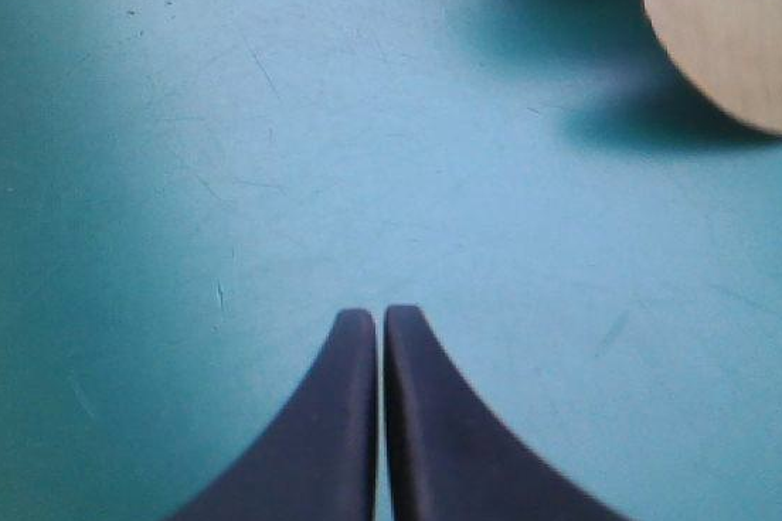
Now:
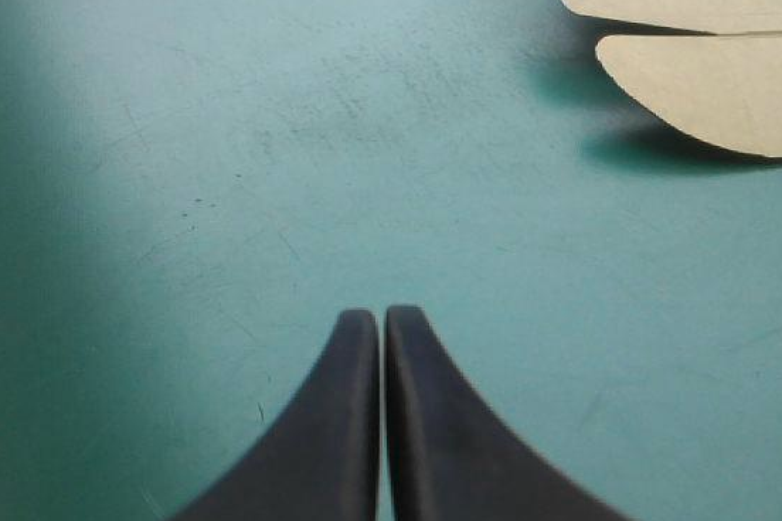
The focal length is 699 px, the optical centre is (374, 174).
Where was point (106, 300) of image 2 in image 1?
[30, 123]
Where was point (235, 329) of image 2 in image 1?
[194, 181]
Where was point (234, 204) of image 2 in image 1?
[197, 5]
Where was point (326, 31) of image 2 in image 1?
out of view
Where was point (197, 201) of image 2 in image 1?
out of view
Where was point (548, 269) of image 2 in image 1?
[584, 143]
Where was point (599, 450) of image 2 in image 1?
[613, 379]
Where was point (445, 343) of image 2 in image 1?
[449, 228]
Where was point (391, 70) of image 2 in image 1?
out of view
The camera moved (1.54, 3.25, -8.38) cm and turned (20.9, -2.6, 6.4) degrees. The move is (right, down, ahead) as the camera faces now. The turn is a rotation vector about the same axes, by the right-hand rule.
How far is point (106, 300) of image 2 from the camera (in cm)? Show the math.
Same point in image 1: (30, 123)
Lens distortion: small
Without the rotation = (30, 123) rotated by (-20.9, 2.6, -6.4) degrees = (63, 421)
Disparity in y = 421 - 300 = 121 px
Pixels from centre = 421 - 174 = 247 px
Depth = (focal length · move down - pixels from centre · move ahead) / disparity = (699 · 3.25 - 247 · (-8.38)) / 121 = (2271.75 - (-2069.86)) / 121 = 4341.61 / 121 = 35.9 cm
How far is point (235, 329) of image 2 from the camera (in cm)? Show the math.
Same point in image 1: (194, 181)
Lens distortion: small
Without the rotation = (194, 181) rotated by (-20.9, 2.6, -6.4) degrees = (232, 467)
Disparity in y = 467 - 329 = 138 px
Pixels from centre = 467 - 174 = 293 px
Depth = (focal length · move down - pixels from centre · move ahead) / disparity = (699 · 3.25 - 293 · (-8.38)) / 138 = (2271.75 - (-2455.34)) / 138 = 4727.09 / 138 = 34.3 cm
